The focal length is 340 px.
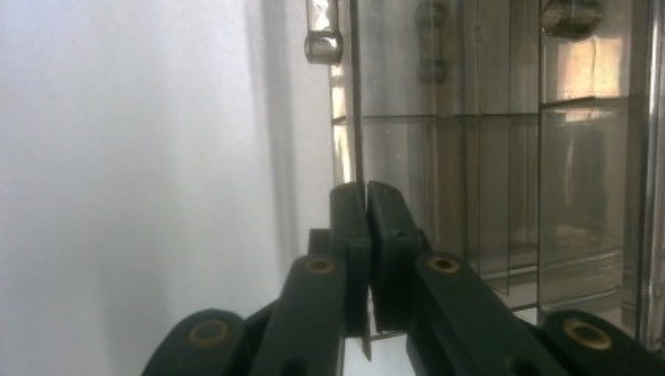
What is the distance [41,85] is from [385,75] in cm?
14.7

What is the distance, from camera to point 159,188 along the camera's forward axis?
0.500 ft

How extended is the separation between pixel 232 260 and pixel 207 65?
0.092 metres

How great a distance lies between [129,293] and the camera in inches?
6.07

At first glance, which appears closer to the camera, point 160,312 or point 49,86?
point 49,86

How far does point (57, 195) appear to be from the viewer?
0.467ft

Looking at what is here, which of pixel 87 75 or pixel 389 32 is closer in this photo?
pixel 87 75

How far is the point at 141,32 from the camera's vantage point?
143 mm

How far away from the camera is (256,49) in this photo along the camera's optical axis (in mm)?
156

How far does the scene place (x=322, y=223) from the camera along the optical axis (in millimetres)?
175

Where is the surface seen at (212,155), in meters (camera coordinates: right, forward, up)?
(-0.055, 0.157, 0.015)

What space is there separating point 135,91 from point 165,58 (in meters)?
0.019

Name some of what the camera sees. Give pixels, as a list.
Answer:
- silver latch [322, 43]

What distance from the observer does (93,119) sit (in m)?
0.143

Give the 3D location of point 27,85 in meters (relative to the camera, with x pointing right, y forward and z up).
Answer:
(-0.122, 0.136, 0.041)

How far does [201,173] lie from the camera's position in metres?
0.156
